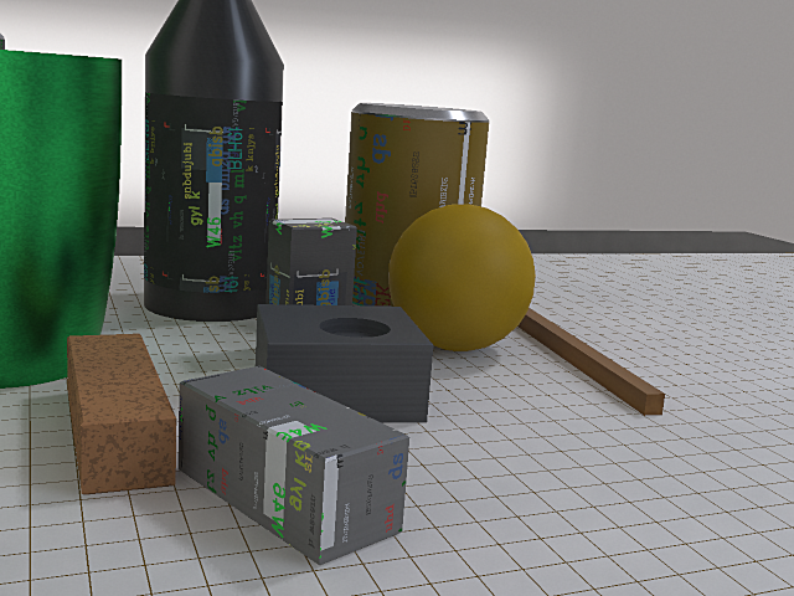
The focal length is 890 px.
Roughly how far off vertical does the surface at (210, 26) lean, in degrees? 30
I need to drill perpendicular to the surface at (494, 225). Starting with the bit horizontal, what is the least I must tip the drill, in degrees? 56
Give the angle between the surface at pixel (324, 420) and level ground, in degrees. 0
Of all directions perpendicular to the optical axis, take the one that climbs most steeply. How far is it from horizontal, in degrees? 77
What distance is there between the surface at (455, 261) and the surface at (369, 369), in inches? 3.4
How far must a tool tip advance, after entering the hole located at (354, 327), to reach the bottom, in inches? 0.2
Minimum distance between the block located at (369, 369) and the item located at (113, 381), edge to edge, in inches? 1.5
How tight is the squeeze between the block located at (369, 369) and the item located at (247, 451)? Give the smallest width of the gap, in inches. 0.9
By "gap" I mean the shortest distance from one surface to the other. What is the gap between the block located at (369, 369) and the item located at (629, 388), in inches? 3.5
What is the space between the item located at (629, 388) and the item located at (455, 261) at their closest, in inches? 0.8
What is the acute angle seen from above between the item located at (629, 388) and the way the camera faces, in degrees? 16
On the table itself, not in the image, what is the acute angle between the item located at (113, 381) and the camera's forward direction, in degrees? 23
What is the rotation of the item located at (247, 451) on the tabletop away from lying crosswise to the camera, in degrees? 47
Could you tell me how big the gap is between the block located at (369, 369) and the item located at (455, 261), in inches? 0.8
